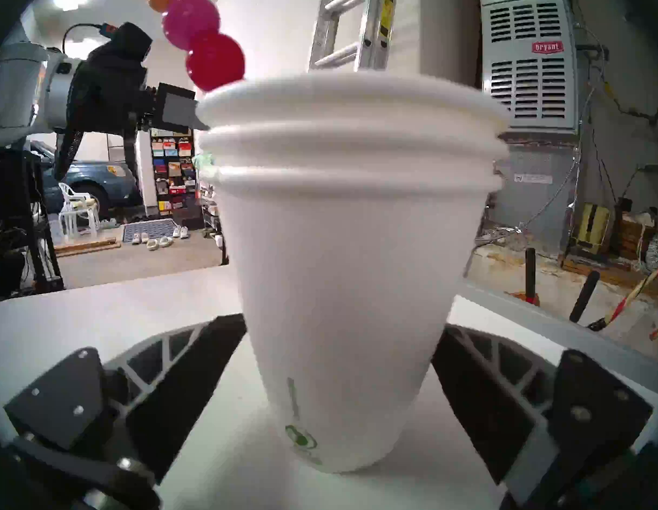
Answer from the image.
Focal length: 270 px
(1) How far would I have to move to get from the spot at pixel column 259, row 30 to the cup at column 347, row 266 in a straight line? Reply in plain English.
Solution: The real-world distance between the spot at pixel column 259, row 30 and the cup at column 347, row 266 is approximately 287.2 centimeters.
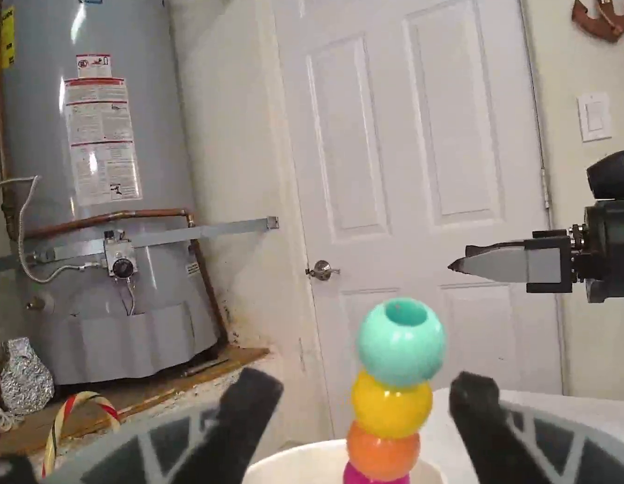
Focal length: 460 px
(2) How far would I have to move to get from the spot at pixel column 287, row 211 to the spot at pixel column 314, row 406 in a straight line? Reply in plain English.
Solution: The real-world distance between the spot at pixel column 287, row 211 and the spot at pixel column 314, row 406 is approximately 70.1 centimeters.
